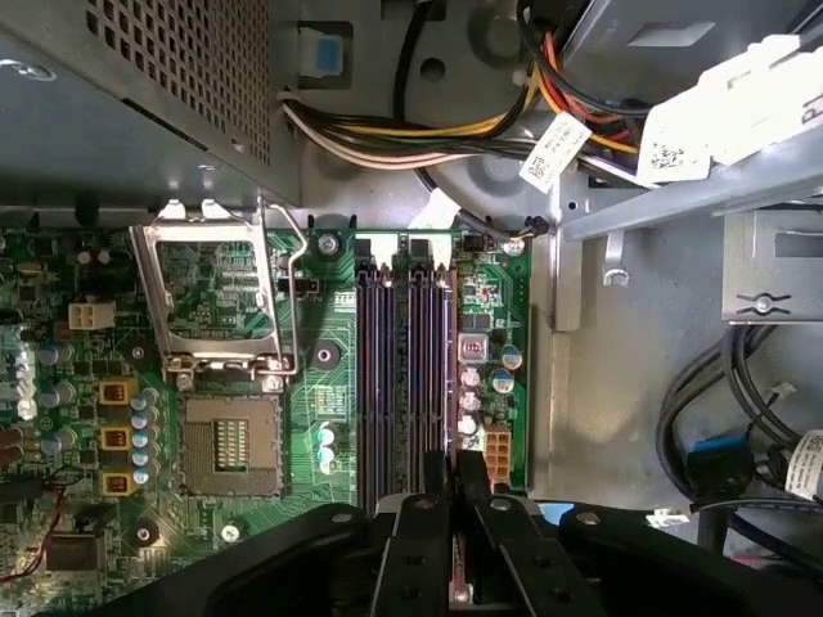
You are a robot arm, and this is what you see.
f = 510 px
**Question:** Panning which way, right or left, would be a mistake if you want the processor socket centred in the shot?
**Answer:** right

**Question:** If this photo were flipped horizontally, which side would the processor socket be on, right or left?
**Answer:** right

